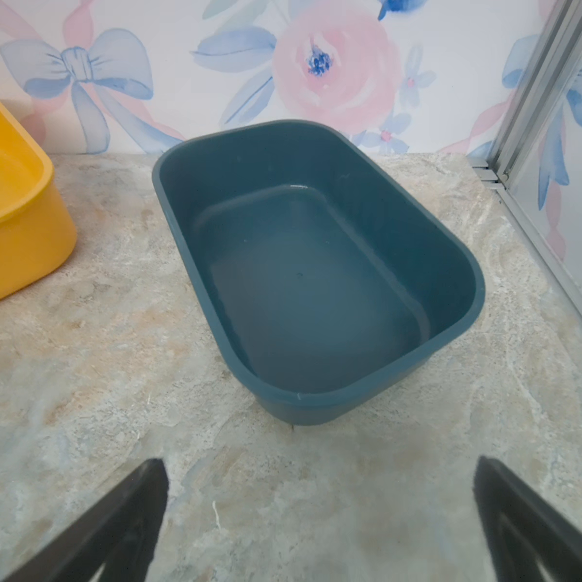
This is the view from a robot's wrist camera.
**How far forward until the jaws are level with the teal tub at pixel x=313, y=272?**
That'd be 191 millimeters.

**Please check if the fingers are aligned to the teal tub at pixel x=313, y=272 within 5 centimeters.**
yes

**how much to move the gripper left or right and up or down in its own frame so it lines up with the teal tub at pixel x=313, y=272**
It's 5 millimeters left and 24 millimeters down.

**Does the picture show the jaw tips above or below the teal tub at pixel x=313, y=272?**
In the picture, the jaw tips are below the teal tub at pixel x=313, y=272.

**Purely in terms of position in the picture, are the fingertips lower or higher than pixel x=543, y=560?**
The fingertips are higher in the picture.

